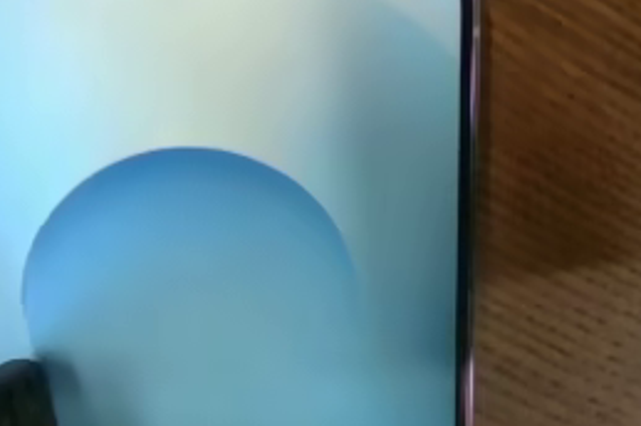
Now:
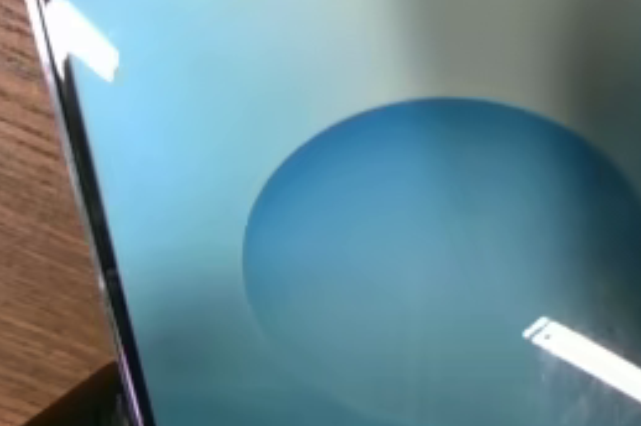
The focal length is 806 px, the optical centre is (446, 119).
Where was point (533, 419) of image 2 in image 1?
out of view
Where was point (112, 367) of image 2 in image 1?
on the gripper
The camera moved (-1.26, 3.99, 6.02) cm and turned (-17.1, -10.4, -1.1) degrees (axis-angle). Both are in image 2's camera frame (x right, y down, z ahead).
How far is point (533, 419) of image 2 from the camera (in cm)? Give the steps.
In image 1: out of view, so can't triangulate
Estimated depth ~ 8.8 cm
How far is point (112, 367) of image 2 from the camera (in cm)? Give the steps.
In image 1: it moves with the camera, so can't triangulate
Estimated depth ~ 8.9 cm
